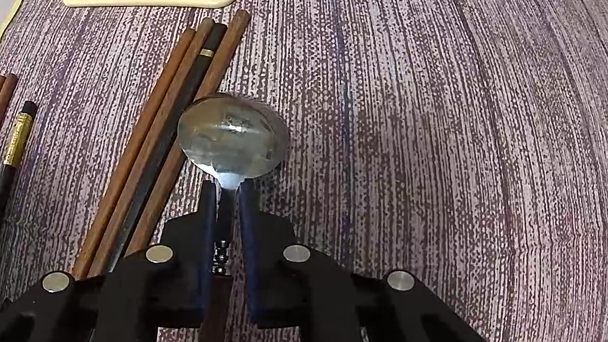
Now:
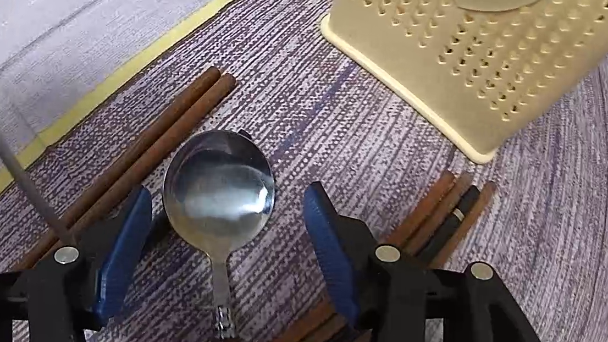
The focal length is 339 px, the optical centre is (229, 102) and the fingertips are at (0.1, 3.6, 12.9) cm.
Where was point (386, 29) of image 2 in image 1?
out of view
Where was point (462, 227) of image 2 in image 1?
[217, 60]
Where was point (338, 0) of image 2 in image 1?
out of view
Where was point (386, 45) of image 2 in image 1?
out of view
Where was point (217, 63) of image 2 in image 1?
[4, 72]
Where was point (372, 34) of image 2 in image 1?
out of view
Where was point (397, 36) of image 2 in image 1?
out of view
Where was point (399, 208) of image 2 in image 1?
[150, 80]
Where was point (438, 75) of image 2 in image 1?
out of view
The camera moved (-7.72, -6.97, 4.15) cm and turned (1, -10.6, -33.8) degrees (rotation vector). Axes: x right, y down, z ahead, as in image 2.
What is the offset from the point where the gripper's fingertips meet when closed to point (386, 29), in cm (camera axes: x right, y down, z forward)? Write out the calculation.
Same point in image 1: out of view, so can't triangulate
Estimated depth: about 15.9 cm
Right of the camera: about 8.1 cm
Down from the camera: about -3.8 cm
Offset = (right, down, depth) - fingertips = (8.1, -3.8, 15.9) - (0.1, 3.6, 12.9) = (8.0, -7.4, 3.0) cm
If I closed now, would that point be between the fingertips? no
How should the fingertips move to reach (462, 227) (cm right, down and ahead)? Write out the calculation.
Same point in image 1: (217, 60)
Lens distortion: too large to triangulate
Estimated depth: about 12.8 cm
Right of the camera: about 11.4 cm
Down from the camera: about 6.1 cm
Offset = (right, down, depth) - fingertips = (11.4, 6.1, 12.8) - (0.1, 3.6, 12.9) = (11.3, 2.5, -0.1) cm
If I closed now, would that point be between the fingertips? no
